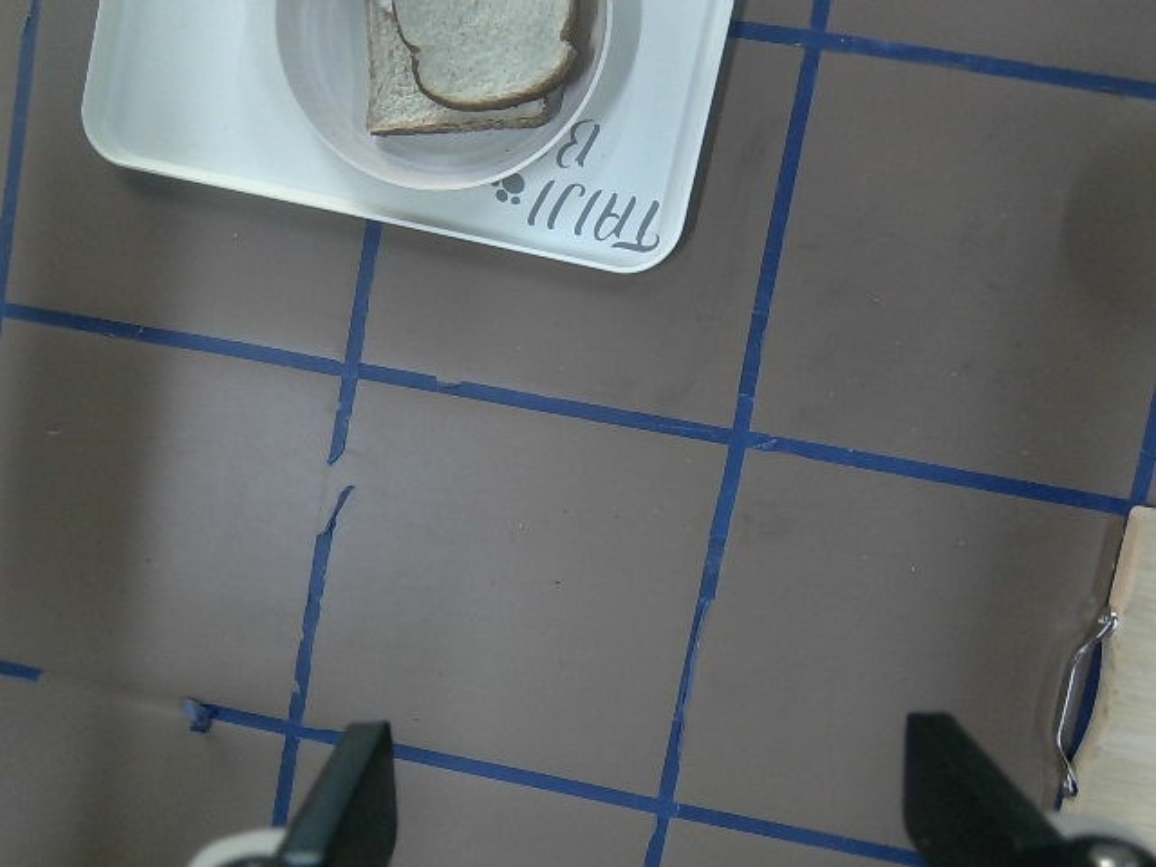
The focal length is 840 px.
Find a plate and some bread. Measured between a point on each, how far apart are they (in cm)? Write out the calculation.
Plate: pixel (322, 46), depth ≈ 51.6 cm
Bread: pixel (483, 53), depth ≈ 46.7 cm
Offset in the image plane ≈ 10.8 cm
Depth offset = 51.6 - 46.7 = 4.9 cm
Total distance = √(offset in the image plane² + depth offset²) = √(10.8² + 4.9²) = 11.9 cm
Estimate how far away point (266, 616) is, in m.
0.542
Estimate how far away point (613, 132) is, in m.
0.507
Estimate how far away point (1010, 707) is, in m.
0.512
